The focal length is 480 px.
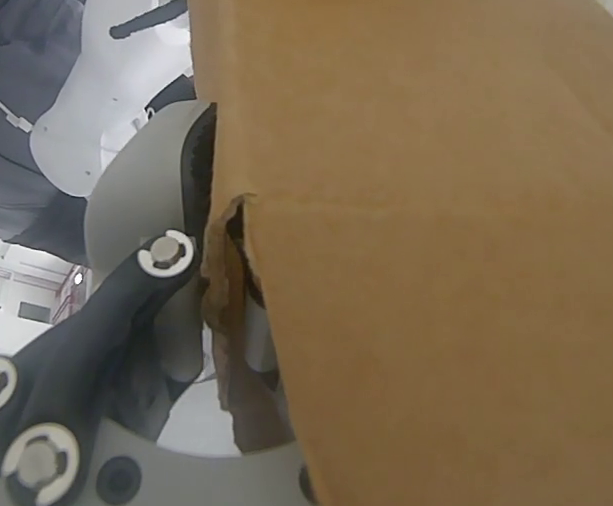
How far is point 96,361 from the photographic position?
2.86 inches

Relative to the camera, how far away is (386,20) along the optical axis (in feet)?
0.352

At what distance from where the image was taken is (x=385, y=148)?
3.47 inches

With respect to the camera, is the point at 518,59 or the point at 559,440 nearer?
the point at 559,440

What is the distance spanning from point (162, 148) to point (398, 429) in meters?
0.070

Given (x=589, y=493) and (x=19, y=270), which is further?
(x=19, y=270)

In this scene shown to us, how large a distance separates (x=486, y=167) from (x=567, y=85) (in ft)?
0.111

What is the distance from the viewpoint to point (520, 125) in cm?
9.8

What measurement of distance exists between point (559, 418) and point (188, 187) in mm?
73

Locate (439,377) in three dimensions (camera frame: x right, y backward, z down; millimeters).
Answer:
(18, -74, 17)

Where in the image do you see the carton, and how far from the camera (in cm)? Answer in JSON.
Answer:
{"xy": [485, 223], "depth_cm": 8.5}

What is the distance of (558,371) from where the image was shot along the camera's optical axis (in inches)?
3.08

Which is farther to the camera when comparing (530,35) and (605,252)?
(530,35)

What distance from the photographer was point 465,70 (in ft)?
0.337

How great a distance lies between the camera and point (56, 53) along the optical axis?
0.660 meters

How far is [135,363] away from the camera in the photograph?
0.081 metres

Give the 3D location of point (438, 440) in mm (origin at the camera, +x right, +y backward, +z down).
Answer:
(17, -72, 24)

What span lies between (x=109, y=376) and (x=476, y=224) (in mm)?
63
